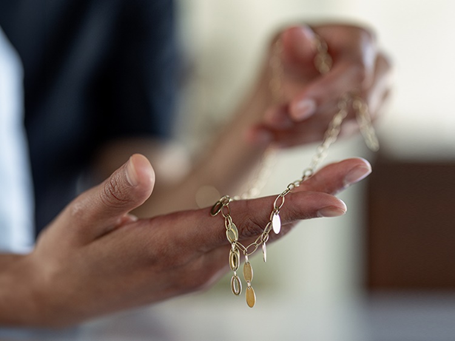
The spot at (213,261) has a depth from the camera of 43.1cm.
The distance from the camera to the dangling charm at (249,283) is 41.1cm.
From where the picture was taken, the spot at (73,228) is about 41.2cm away.
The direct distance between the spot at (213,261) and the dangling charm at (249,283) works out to 2.9cm.
